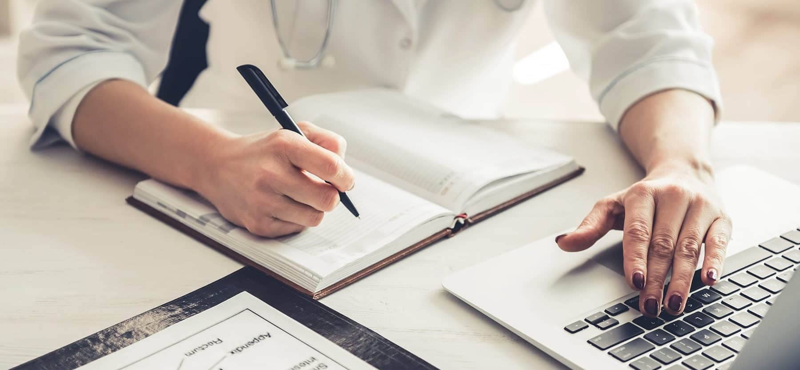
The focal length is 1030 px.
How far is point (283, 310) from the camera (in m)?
0.638
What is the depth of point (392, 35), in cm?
99.1
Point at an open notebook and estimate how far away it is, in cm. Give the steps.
Pixel: (388, 192)
Endpoints: (129, 202), (567, 157)
Size in the image = √((567 - 129)² + (202 - 157)²) = 440 px
True size ≈ 33.1 cm
Distance = focal length × true size / size in the image = 1030 × 33.1 / 440 = 77.5 cm
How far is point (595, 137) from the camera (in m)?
0.935
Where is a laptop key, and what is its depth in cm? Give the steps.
Pixel: (615, 335)
Endpoints: (590, 343), (640, 327)
Size in the image = √((640 - 590)² + (343 - 327)²) = 52 px
True size ≈ 3.2 cm
Distance = focal length × true size / size in the image = 1030 × 3.2 / 52 = 63.4 cm
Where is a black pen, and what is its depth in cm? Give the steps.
Pixel: (279, 110)
Endpoints: (246, 64), (359, 218)
Size in the image = √((359 - 246)² + (218 - 64)²) = 191 px
True size ≈ 13.1 cm
Distance = focal length × true size / size in the image = 1030 × 13.1 / 191 = 70.6 cm
